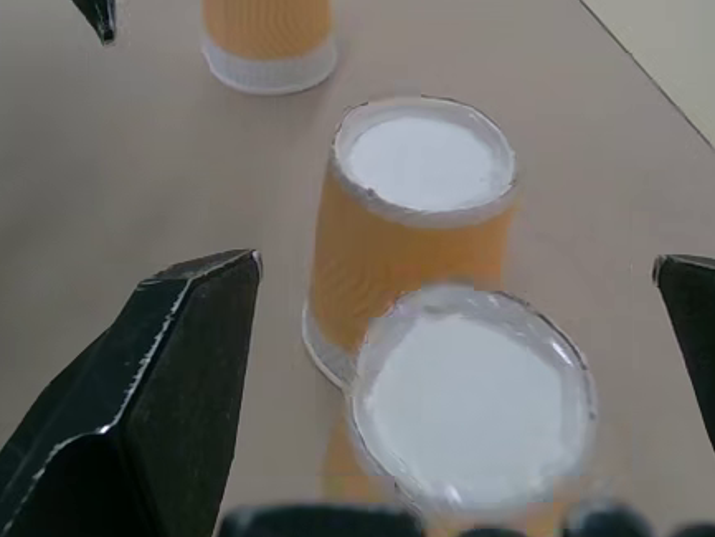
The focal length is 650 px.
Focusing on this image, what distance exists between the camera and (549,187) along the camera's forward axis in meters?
0.303

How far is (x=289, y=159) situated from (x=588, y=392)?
0.195 metres

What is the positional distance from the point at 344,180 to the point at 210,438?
0.385 feet

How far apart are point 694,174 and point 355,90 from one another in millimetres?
181

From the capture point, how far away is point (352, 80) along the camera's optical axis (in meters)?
0.347

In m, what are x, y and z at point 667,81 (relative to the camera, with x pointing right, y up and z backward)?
(0.187, 0.113, -0.372)

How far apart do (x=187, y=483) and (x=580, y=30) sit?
16.23 inches

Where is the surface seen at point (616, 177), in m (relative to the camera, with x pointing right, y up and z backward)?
(0.129, 0.045, -0.312)

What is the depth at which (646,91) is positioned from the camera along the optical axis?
363 millimetres

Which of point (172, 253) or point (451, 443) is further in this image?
point (172, 253)

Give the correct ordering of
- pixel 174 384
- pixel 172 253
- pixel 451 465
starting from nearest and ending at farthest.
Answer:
pixel 174 384 → pixel 451 465 → pixel 172 253

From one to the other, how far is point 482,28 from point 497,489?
13.21 inches

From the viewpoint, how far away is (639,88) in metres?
0.365

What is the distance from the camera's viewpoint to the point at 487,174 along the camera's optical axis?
0.618 ft

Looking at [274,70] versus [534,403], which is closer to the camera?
[534,403]

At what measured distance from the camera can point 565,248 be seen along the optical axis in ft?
0.908

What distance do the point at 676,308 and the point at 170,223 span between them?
8.58 inches

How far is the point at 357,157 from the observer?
188mm

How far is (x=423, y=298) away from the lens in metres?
0.155

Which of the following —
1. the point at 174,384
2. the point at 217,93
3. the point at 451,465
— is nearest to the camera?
the point at 174,384

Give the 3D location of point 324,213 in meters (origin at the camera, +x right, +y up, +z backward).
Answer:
(-0.010, 0.017, -0.204)

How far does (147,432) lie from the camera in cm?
6.4

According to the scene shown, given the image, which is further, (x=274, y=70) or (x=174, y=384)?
(x=274, y=70)
